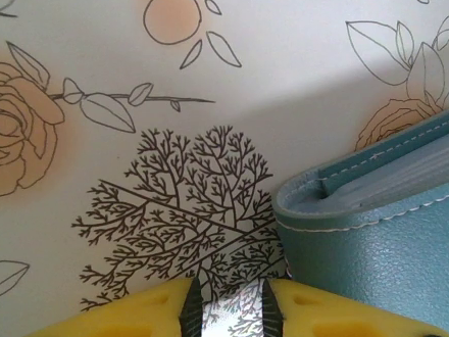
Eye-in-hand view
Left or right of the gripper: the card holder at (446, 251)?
right
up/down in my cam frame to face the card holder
up
